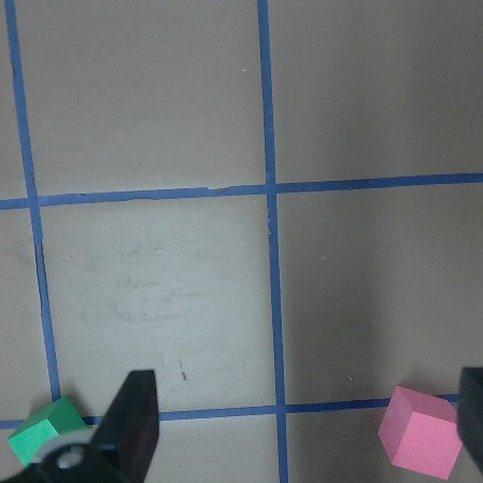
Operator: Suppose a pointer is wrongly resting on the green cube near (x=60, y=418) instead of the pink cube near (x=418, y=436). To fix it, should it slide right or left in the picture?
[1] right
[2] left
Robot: [1]
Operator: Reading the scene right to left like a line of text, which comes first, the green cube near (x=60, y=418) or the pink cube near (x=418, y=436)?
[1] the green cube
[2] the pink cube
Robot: [2]
